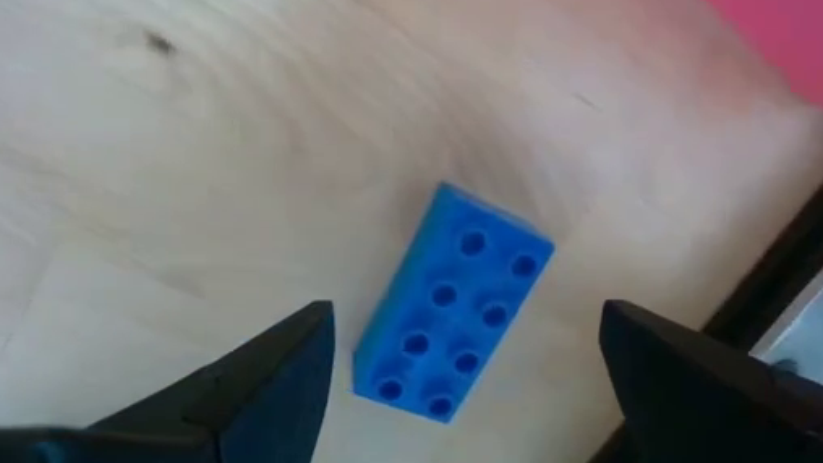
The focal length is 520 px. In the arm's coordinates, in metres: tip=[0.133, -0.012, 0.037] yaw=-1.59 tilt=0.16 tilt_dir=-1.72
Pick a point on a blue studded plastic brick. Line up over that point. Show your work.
Blue studded plastic brick: pixel (477, 253)
Spot straight below the gripper: (434, 249)
Gap right in the image ≈ 0.012 m
Gap up in the image ≈ -0.002 m
Image right, in the arm's axes = (cos(yaw), sin(yaw)) = (cos(-1.59), sin(-1.59)) = (-0.019, -1.000)
Image up, in the arm's axes = (-sin(yaw), cos(yaw)) = (1.000, -0.019)
Move = gap right × image right + gap up × image up = 0.012 × (-0.019, -1.000) + (-0.002) × (1.000, -0.019) = (-0.002, -0.012) m
Goal = tip + move = (0.133, -0.012) + (-0.002, -0.012) = (0.131, -0.024) m
Distance to move = √((-0.002)² + (-0.012)²) = 0.012 m
Lined up already (within 0.02 m)? 0.012 < 0.02, so yes
